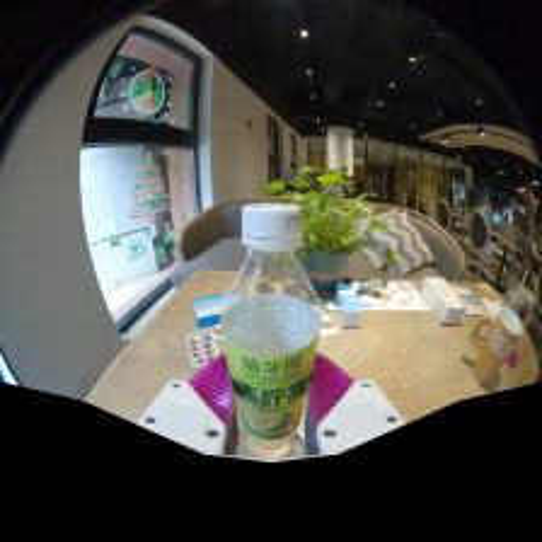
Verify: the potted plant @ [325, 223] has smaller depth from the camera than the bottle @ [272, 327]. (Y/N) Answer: N
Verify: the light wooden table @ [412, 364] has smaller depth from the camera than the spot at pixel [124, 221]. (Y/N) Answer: Y
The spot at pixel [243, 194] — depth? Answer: 93.3 in
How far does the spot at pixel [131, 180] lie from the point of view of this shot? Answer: 36.3 in
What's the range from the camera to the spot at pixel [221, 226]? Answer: 59.9 in
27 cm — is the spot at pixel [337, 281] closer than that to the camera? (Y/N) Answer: N
